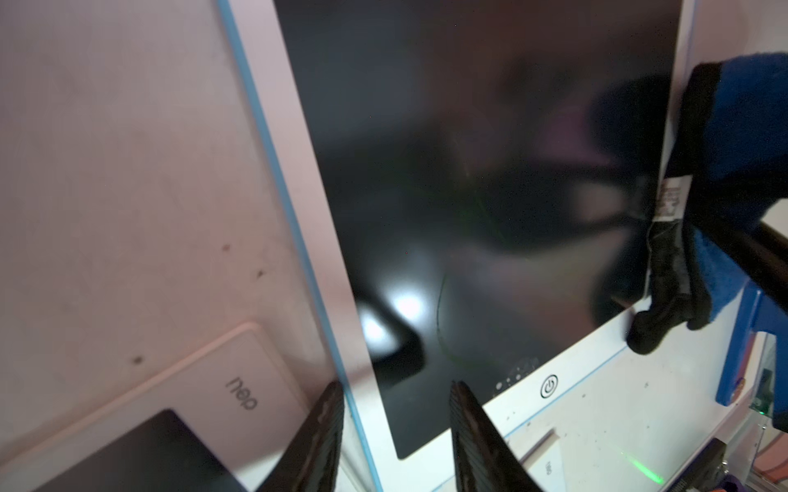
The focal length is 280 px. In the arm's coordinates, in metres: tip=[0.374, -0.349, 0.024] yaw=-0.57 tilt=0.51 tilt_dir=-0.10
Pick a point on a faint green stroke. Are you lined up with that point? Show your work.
Faint green stroke: pixel (438, 326)
Going straight down, the gripper lands at: (387, 387)
Gap right in the picture ≈ 0.022 m
Gap up in the picture ≈ 0.018 m
Picture right, in the arm's axes = (cos(yaw), sin(yaw)) = (cos(-0.57), sin(-0.57)) = (0.842, -0.540)
Picture up, in the arm's axes = (-sin(yaw), cos(yaw)) = (0.540, 0.842)
Move = gap right × picture right + gap up × picture up = 0.022 × (0.842, -0.540) + 0.018 × (0.540, 0.842) = (0.028, 0.003) m
Goal = tip + move = (0.374, -0.349) + (0.028, 0.003) = (0.402, -0.346) m
Length of the move = √(0.028² + 0.003²) = 0.028 m
Lined up (within 0.02 m)? 0.028 ≥ 0.02, so no
